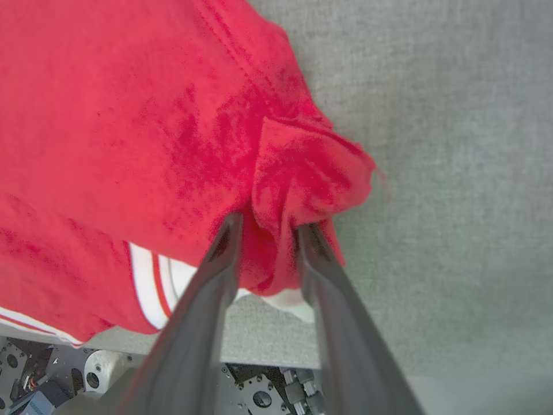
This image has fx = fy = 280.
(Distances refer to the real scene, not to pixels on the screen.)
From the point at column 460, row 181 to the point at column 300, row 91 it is 74 millimetres.
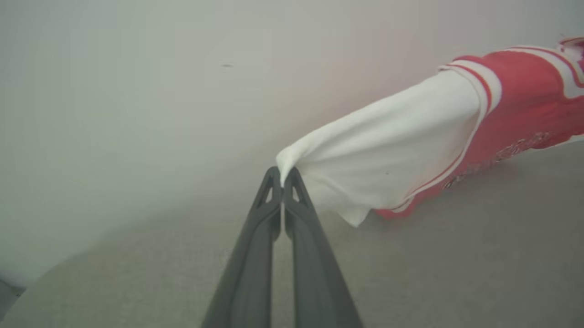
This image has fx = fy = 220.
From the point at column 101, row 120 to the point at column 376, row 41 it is 442 millimetres.
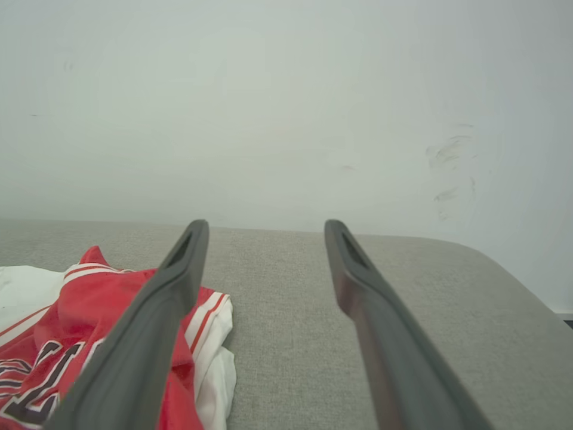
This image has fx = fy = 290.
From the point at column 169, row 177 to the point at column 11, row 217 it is 421 millimetres.
